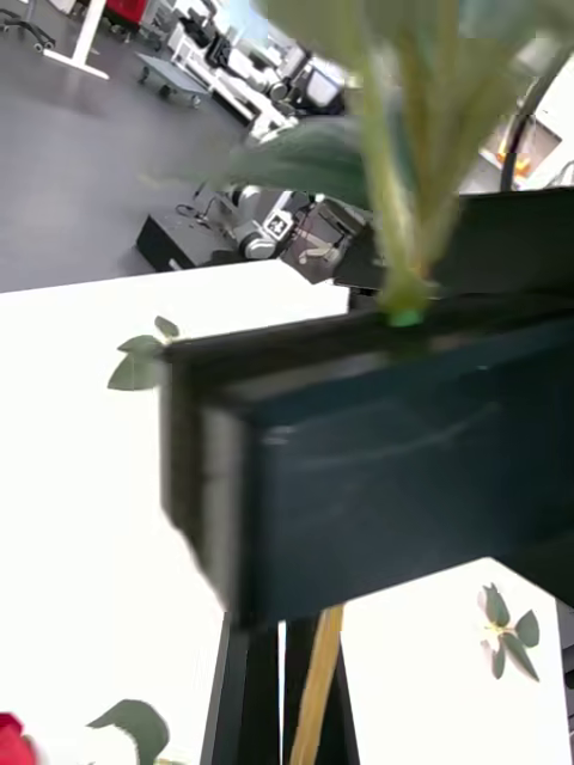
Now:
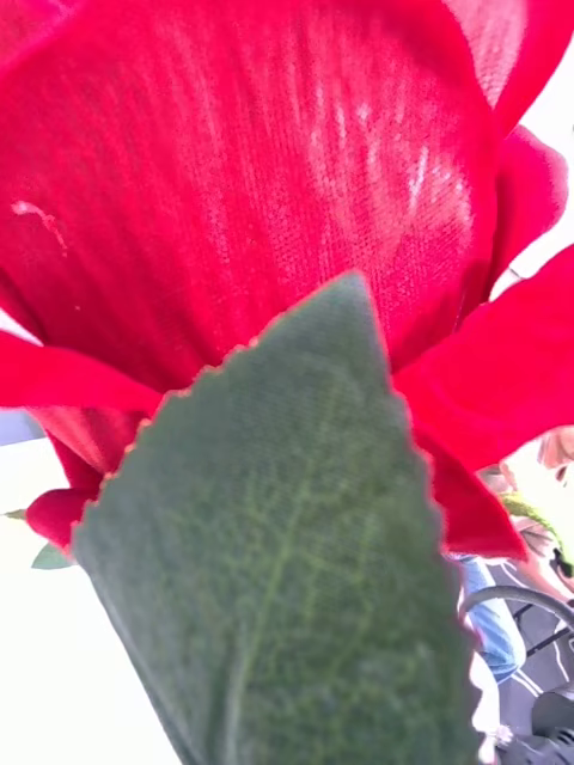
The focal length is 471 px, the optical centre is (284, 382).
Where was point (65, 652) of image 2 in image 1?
[153, 455]
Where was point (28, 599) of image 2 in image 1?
[110, 412]
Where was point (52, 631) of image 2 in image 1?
[138, 439]
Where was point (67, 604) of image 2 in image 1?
[147, 419]
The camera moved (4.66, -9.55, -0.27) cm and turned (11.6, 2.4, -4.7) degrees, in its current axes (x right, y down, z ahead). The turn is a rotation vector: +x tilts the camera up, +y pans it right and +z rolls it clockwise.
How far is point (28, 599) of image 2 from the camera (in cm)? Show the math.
In image 1: (110, 412)
Lens distortion: small
With the camera's turn undone = (110, 412) rotated by (-11.6, -2.4, 4.7) degrees = (75, 495)
Parallax in y = 495 - 599 = -104 px
Pixels from centre = 495 - 382 = 113 px
Depth = (focal length × move down - pixels from centre × move ahead) / parallax = (471 × (-9.55) - 113 × (-0.27)) / (-104) = (-4498.05 - (-30.51)) / (-104) = -4467.54 / (-104) = 43.0 cm
